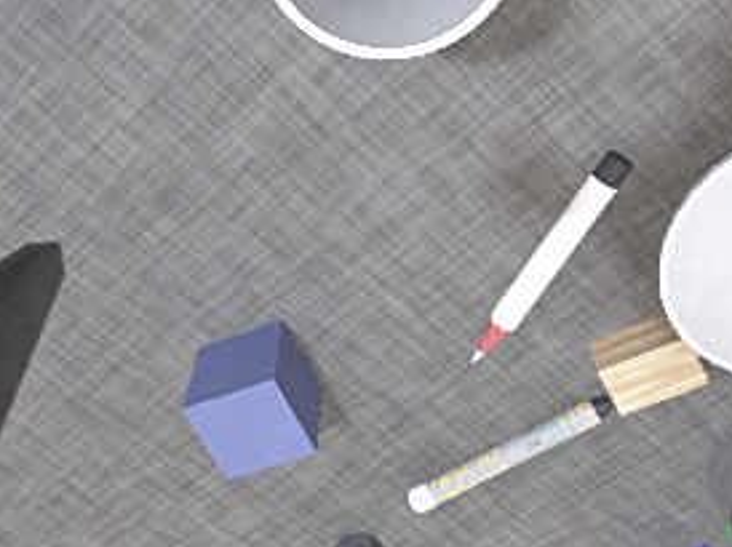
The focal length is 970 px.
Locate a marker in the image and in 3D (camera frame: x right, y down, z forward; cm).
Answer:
(557, 246), at (8.0, -1.2, 40.9)

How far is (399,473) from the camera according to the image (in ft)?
1.625

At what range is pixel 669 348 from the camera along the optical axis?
422mm

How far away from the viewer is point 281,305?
0.442 metres

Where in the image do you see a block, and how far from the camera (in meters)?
(255, 401), 0.415 meters

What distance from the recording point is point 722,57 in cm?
37.5

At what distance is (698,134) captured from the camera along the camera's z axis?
0.392m

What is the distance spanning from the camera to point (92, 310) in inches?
17.55

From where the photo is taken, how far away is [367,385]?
1.528 feet

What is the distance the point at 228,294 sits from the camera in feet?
1.442
